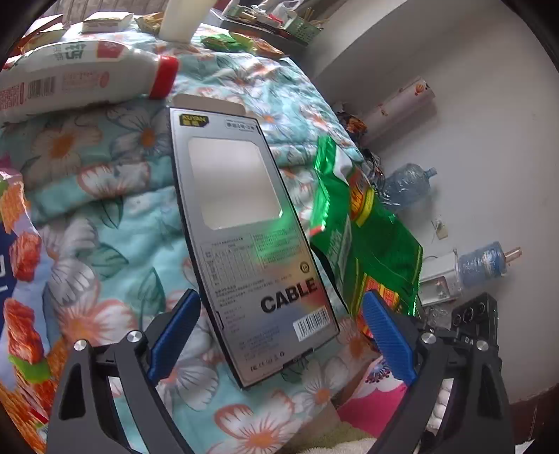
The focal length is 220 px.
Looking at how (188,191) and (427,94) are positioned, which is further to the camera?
(427,94)

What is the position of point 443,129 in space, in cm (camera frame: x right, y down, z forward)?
(116.4, -70.5, 109.7)

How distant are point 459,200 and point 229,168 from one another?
1.70m

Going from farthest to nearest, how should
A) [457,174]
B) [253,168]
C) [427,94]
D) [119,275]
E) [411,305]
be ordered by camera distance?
[457,174]
[427,94]
[411,305]
[253,168]
[119,275]

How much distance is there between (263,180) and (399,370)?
13.7 centimetres

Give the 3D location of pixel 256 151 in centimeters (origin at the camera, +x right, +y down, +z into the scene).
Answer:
(-1.7, -5.7, 15.6)

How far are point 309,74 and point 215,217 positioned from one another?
1376mm

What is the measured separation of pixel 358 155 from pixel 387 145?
1.45m

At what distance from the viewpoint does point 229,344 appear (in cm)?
9.8

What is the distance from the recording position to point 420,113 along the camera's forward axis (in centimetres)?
117.4

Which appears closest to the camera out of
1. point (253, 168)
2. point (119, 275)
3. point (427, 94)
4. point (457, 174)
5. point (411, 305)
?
point (119, 275)

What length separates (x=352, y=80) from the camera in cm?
120.6

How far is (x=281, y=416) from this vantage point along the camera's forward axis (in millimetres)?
107

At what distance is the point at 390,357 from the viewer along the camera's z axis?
69mm

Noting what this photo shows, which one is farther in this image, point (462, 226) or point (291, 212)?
point (462, 226)

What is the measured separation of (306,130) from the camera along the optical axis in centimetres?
24.6

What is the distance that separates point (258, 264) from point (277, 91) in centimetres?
25.4

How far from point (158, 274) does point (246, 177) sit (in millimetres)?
84

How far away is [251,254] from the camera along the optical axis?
123 mm

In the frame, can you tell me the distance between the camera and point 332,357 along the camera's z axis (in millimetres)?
156

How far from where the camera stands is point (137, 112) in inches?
4.98

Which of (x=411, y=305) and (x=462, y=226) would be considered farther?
(x=462, y=226)

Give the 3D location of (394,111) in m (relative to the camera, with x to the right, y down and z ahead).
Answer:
(0.769, -0.782, 1.156)
